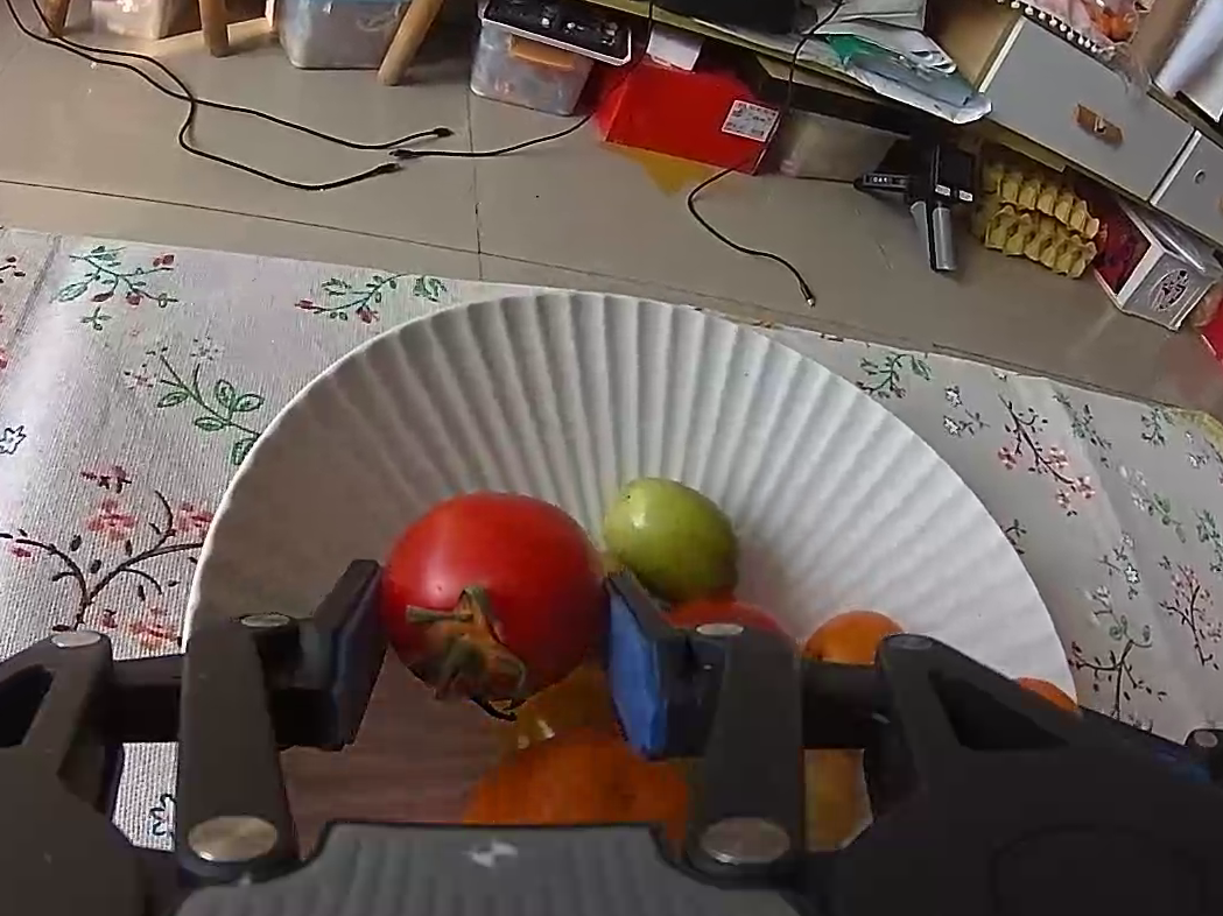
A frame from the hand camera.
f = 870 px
Query: Not the length, the width: how wide is the red tomato seen at <494, 601>? Reply in plain English.
Result: Somewhere near 3.6 centimeters.
Query: need distance the green tomato seen at <663, 528> to the red tomato seen at <494, 601>
Reply in plain English.
Result: ~7.0 centimeters
Query: The green tomato seen at <663, 528> — depth? Reply in plain English.
Result: Close to 19.0 centimeters.
Query: What's the distance to the orange tomato seen at <844, 639> from the camera position? Reply in plain English.
Result: Around 17.9 centimeters.
Query: Which is the more faraway one, the red tomato seen at <494, 601> or the white ribbed bowl seen at <560, 396>? Reply in plain English.
Result: The more distant is the white ribbed bowl.
